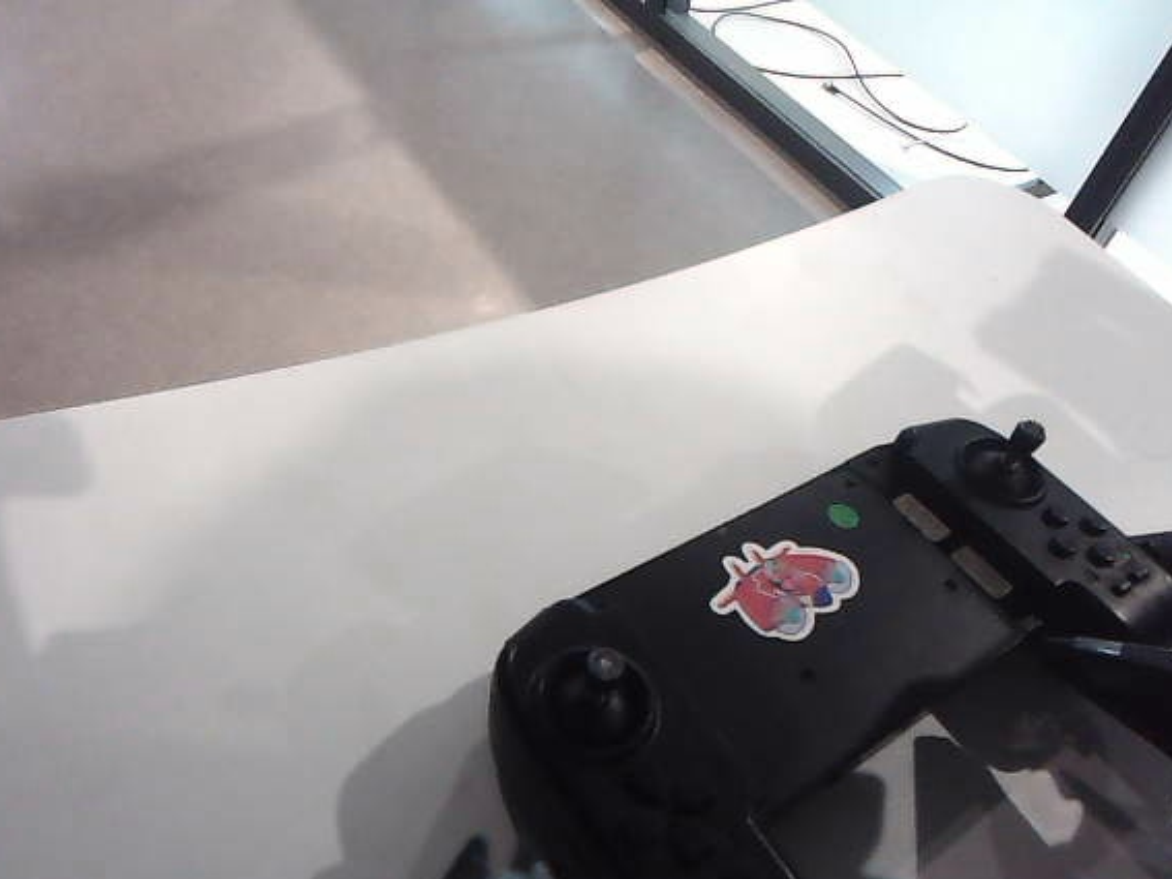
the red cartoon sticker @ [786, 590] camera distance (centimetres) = 28.4
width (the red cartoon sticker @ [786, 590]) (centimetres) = 3.6
